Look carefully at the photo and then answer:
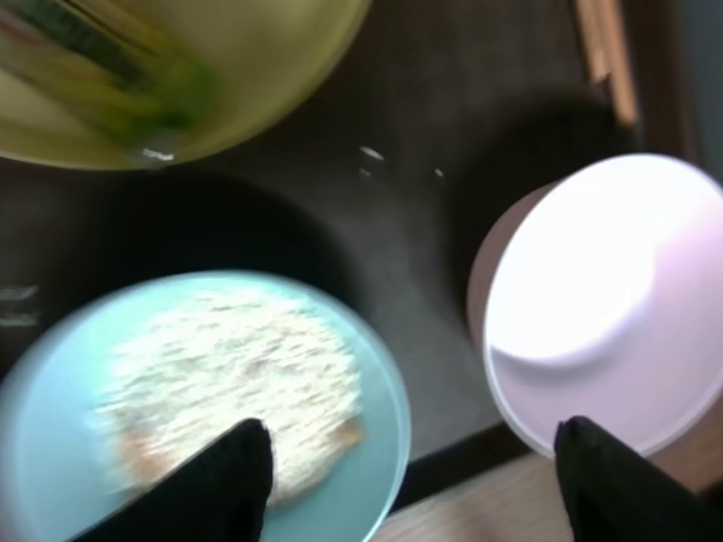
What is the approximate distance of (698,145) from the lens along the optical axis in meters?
0.212

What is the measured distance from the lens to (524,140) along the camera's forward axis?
7.88 inches

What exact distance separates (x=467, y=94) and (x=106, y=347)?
164mm

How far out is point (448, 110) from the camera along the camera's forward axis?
193mm

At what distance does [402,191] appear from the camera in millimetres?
196

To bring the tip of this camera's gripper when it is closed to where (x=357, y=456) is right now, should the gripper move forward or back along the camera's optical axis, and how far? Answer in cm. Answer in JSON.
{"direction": "forward", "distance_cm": 10.1}

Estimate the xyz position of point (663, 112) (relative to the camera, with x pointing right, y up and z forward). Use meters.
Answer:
(0.135, 0.071, 0.206)

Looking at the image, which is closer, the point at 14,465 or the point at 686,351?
the point at 14,465

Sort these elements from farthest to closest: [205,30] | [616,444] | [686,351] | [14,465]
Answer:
[686,351] > [205,30] > [14,465] > [616,444]

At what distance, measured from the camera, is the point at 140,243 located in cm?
18.4

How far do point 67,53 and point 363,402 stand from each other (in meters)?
0.154

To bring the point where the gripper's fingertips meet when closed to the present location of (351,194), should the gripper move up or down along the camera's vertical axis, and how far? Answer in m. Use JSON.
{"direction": "up", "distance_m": 0.064}

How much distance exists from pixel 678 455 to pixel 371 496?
181 millimetres

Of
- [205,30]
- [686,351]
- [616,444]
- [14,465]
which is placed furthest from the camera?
[686,351]

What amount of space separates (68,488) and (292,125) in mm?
146

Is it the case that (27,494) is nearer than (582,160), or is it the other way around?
(27,494)

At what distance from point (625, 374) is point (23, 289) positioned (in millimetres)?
239

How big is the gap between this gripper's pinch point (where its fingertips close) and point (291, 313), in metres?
0.100

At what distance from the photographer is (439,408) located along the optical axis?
0.711 feet

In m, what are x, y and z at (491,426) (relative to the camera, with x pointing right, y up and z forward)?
(0.061, -0.073, 0.223)

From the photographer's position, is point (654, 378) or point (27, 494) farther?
point (654, 378)

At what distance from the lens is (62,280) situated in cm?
18.2

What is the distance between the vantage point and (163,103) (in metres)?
0.167

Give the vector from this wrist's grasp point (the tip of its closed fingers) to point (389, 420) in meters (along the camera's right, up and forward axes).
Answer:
(0.002, -0.022, 0.088)

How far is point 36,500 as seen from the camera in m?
0.159

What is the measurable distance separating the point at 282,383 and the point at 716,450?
9.53 inches

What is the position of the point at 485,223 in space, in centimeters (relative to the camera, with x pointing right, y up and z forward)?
(5.3, 2.0, 20.4)
